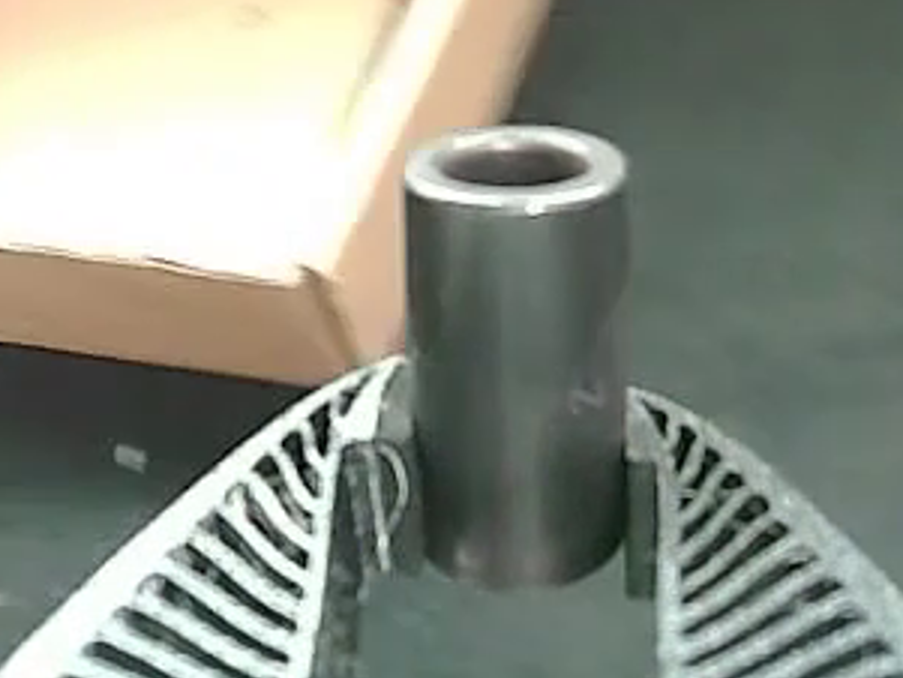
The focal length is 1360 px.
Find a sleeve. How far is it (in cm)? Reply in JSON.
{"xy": [523, 283], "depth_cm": 11.2}
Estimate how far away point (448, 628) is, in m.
0.226
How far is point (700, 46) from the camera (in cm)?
30.3
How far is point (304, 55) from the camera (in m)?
0.317
